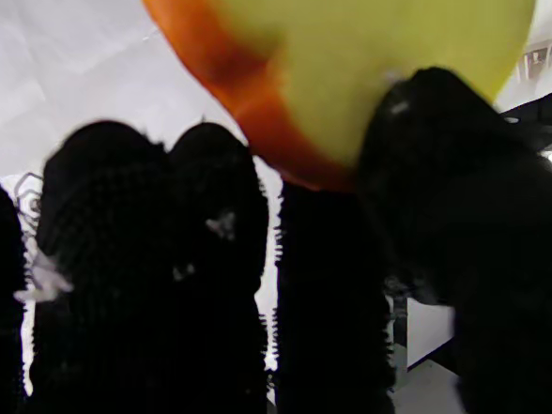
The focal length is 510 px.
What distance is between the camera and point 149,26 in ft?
2.557

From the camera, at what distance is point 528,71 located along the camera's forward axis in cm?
263.1

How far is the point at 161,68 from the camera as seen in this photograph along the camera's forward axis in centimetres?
78.9

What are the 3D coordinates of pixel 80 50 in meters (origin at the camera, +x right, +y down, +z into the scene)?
(-0.290, -0.232, 0.729)

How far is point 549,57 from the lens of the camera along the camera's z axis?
2.703 metres

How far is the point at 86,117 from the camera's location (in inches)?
28.79

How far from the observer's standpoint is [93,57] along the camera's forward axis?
738 mm

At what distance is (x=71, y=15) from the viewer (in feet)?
2.374

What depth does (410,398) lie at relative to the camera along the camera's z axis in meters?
2.557

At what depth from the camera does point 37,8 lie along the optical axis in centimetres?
70.0
